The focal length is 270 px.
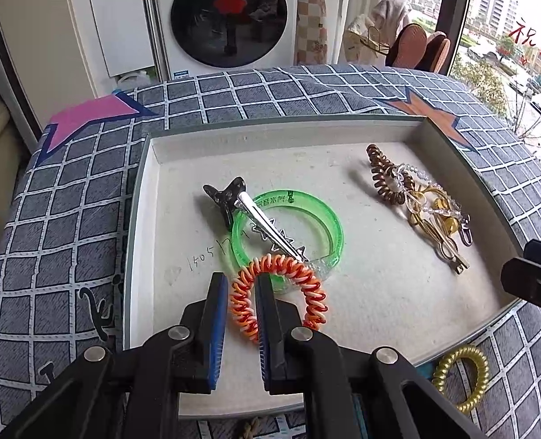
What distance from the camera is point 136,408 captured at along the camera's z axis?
0.046 metres

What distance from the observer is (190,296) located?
164 mm

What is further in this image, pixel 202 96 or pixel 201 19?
pixel 201 19

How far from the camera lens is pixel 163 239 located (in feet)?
0.614

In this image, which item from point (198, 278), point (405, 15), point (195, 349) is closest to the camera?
point (195, 349)

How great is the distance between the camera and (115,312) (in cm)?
15.0

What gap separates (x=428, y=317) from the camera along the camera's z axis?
16.1 centimetres

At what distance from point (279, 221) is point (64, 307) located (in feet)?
0.571

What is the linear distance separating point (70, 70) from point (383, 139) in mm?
908

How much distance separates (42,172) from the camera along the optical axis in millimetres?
226

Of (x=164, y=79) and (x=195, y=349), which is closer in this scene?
(x=195, y=349)

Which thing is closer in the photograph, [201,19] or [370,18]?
[370,18]

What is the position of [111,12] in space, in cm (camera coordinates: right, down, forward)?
(-59.9, -81.6, 70.6)

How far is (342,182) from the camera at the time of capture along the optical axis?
0.752ft

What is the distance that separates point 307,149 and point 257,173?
0.057 metres

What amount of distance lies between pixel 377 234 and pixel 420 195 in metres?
0.060

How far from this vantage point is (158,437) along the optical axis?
0.131 ft

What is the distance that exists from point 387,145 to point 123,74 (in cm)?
117.0

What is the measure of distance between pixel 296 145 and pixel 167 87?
20.6cm

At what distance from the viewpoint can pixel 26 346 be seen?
12.6 centimetres

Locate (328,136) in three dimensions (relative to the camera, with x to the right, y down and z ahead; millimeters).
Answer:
(57, -79, 252)

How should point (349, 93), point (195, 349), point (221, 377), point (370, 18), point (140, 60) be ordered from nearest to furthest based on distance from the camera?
point (195, 349) < point (221, 377) < point (349, 93) < point (370, 18) < point (140, 60)

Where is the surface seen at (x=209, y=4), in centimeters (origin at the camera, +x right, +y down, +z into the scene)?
(-21.5, -84.8, 81.5)
